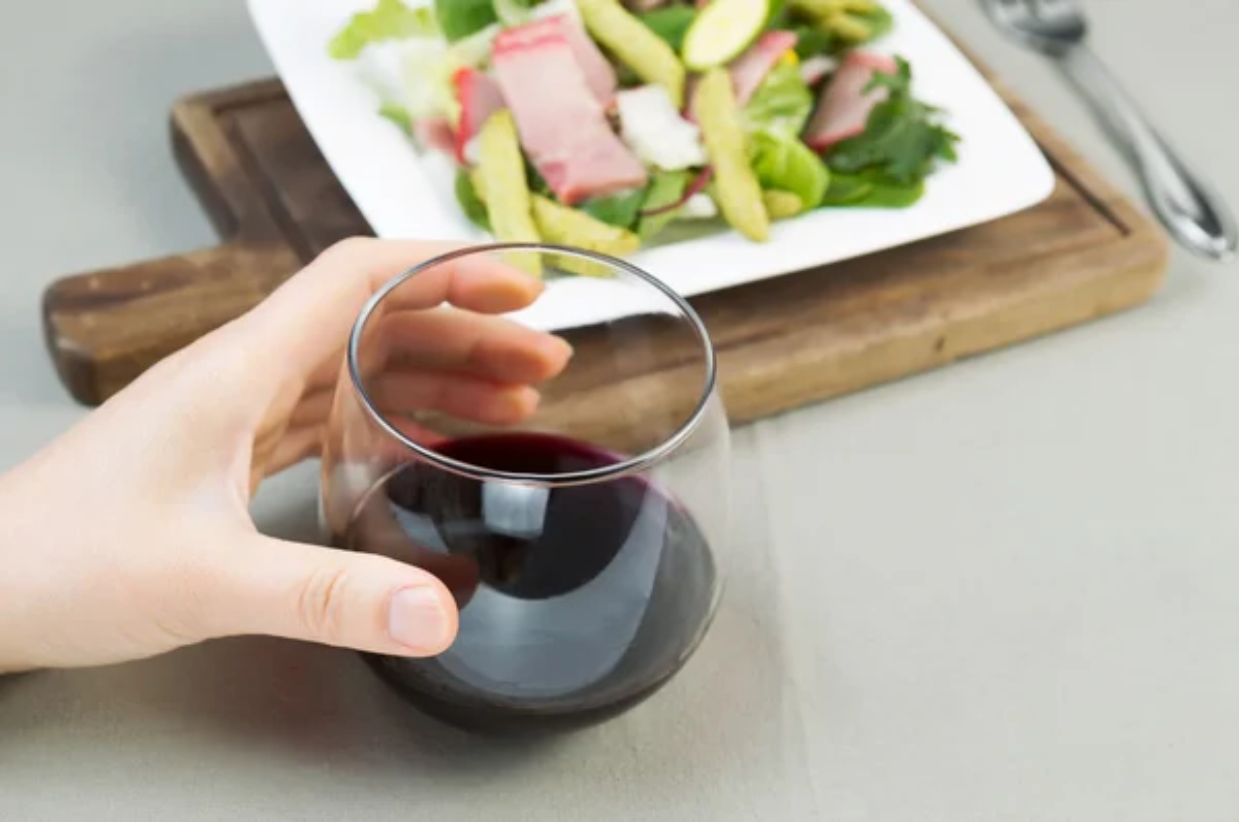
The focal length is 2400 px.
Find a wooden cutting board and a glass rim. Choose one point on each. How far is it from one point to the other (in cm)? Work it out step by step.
Wooden cutting board: pixel (746, 321), depth ≈ 67.3 cm
Glass rim: pixel (537, 478), depth ≈ 48.0 cm
Difference in the image plane ≈ 6.5 cm
Depth difference = 67.3 - 48.0 = 19.3 cm
Total distance = sqrt(difference in the image plane^2 + depth difference^2) = sqrt(6.5^2 + 19.3^2) = 20.4 cm
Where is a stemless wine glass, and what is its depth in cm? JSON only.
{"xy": [535, 484], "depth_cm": 48.2}
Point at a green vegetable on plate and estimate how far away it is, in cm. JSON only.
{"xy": [729, 155], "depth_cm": 69.8}
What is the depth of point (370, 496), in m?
0.511
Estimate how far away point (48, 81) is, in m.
0.778
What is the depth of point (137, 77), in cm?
78.7
